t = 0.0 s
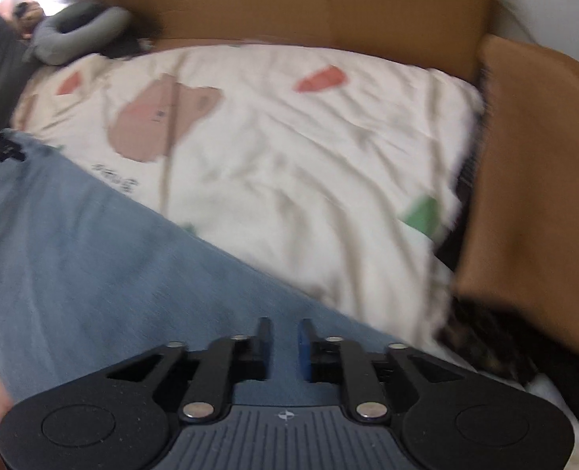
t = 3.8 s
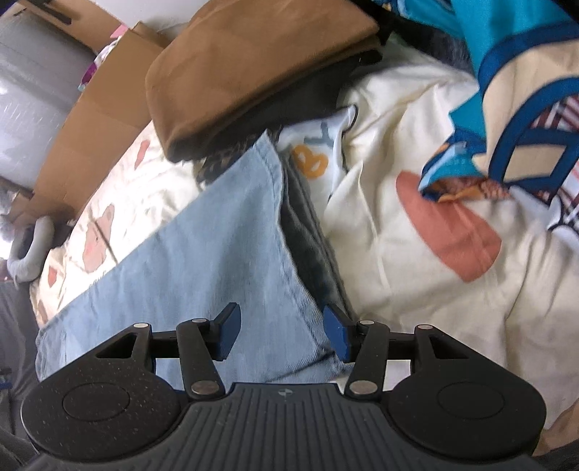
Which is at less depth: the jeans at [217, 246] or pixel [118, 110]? the jeans at [217, 246]
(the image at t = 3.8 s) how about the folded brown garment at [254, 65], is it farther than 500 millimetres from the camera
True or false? false
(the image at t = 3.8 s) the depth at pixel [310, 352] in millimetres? I'd estimate 189 millimetres.
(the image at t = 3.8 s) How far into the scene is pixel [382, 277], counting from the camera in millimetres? Maybe 185 millimetres.
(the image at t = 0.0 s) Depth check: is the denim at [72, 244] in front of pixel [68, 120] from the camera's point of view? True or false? true
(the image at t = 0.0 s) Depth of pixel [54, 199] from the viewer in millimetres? About 297 millimetres.
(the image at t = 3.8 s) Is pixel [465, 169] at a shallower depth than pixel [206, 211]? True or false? true
